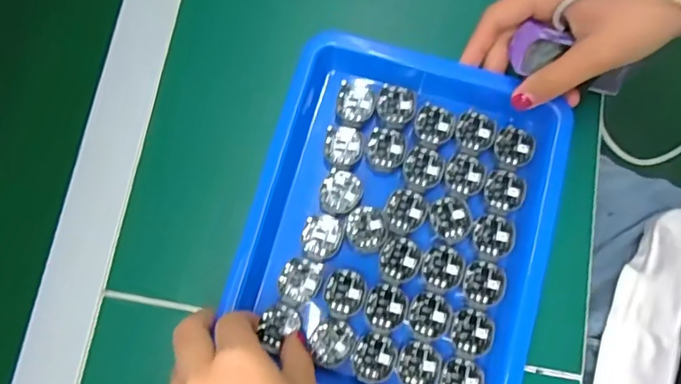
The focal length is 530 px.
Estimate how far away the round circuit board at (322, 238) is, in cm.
32.6
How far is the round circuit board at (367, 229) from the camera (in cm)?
32.7
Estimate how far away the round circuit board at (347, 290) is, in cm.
31.9
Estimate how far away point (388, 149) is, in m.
0.336
